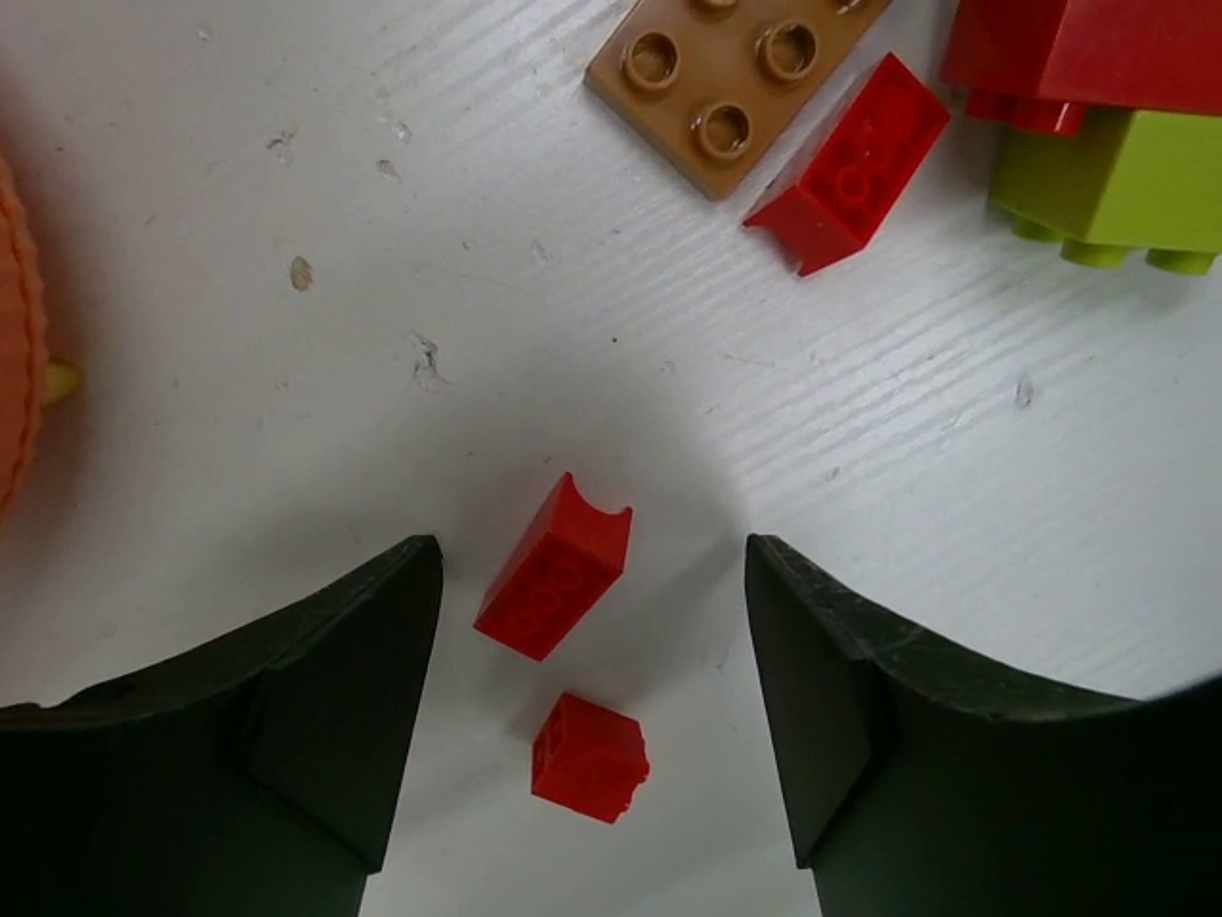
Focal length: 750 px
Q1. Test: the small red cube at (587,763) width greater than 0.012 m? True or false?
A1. true

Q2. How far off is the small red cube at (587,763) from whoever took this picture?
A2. 152 mm

